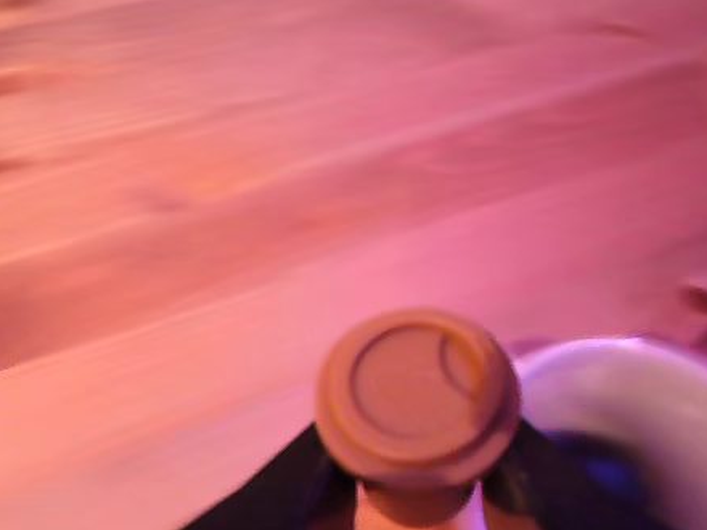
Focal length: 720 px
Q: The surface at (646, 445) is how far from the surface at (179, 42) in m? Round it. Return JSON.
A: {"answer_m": 0.28}
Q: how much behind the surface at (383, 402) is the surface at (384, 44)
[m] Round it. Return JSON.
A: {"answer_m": 0.26}
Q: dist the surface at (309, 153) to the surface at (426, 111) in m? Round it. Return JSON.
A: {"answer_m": 0.06}
